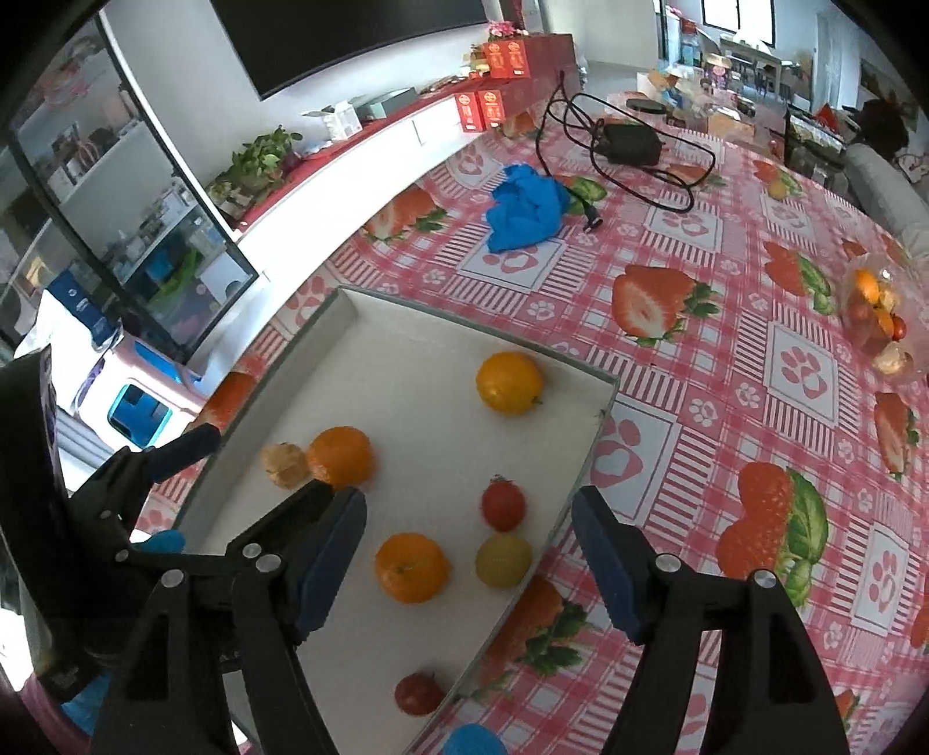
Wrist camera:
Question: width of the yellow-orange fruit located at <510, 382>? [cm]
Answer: Maybe 3.7 cm.

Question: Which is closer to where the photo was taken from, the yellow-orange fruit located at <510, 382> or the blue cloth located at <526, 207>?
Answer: I'd say the yellow-orange fruit.

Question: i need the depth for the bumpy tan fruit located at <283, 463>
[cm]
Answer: Somewhere near 19.5 cm.

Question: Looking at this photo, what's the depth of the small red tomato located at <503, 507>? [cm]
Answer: 16.8 cm from the camera.

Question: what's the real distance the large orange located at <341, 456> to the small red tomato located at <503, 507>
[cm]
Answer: Approximately 8.9 cm.

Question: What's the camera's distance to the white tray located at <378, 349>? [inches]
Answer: Depth: 9.9 in.

